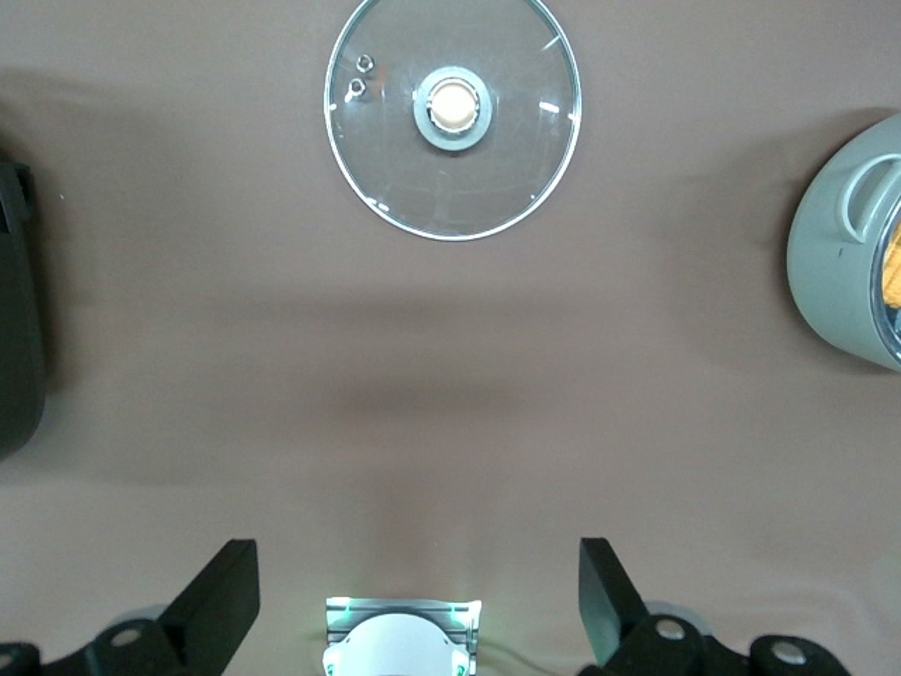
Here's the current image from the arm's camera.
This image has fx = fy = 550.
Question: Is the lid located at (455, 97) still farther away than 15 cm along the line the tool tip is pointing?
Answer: yes

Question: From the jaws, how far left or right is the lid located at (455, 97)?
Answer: 1.0 cm right, approximately.

